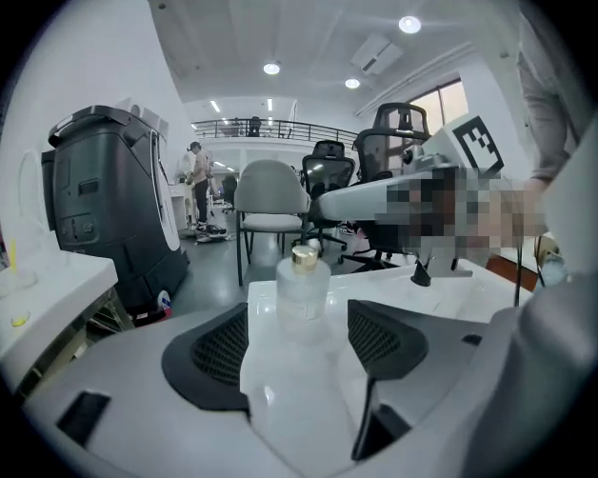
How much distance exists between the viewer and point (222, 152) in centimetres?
493.3

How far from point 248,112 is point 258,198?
6.700 m

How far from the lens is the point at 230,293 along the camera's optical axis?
2.916 feet

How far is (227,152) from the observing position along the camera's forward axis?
496.9 cm

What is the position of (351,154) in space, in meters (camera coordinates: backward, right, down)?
(-5.509, 2.309, -3.681)

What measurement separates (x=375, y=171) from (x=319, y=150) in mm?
722

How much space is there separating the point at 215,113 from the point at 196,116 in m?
0.927

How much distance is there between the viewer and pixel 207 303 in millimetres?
766

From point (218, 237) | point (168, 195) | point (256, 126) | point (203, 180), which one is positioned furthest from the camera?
point (256, 126)

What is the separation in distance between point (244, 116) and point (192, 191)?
477.8 cm

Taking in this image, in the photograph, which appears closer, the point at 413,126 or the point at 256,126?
the point at 413,126

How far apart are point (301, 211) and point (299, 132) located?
20.136ft

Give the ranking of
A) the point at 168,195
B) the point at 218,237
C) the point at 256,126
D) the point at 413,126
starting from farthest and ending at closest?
the point at 256,126, the point at 218,237, the point at 168,195, the point at 413,126

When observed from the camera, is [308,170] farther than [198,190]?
No

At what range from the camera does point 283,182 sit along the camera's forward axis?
714 mm

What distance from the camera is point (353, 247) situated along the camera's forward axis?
5.638ft

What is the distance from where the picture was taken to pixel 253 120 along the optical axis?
4671mm

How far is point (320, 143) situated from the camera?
123.1cm

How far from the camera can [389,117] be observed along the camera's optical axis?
1.868 ft

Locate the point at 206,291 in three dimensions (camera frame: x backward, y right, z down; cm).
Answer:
(-85.7, -63.4, 36.5)

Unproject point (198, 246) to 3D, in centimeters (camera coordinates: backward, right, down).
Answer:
(-152.8, -120.8, 9.1)

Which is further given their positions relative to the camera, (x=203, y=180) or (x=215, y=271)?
(x=203, y=180)

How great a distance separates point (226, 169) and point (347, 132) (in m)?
5.583
